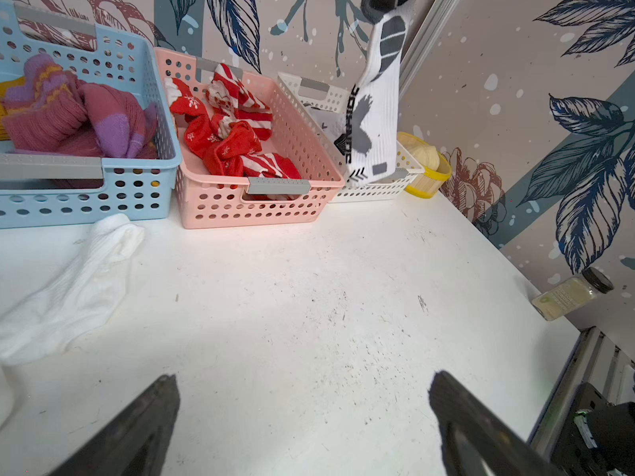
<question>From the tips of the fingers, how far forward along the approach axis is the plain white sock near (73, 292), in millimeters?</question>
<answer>107 mm</answer>
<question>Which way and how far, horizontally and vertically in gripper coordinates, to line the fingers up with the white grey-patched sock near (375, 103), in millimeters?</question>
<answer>right: 97 mm / up: 71 mm</answer>
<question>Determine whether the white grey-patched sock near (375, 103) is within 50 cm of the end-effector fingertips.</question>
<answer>yes</answer>
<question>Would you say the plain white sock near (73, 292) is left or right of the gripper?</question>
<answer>left</answer>
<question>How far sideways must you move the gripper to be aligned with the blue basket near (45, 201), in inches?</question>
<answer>left: 8.9 in</answer>
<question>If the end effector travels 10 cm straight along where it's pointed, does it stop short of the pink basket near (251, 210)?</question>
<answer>yes</answer>
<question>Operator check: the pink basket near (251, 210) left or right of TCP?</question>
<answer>left</answer>
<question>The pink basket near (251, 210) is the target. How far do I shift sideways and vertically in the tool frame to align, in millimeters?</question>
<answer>left: 61 mm / down: 40 mm</answer>
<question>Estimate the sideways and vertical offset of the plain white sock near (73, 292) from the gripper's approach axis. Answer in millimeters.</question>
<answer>left: 181 mm / down: 48 mm</answer>
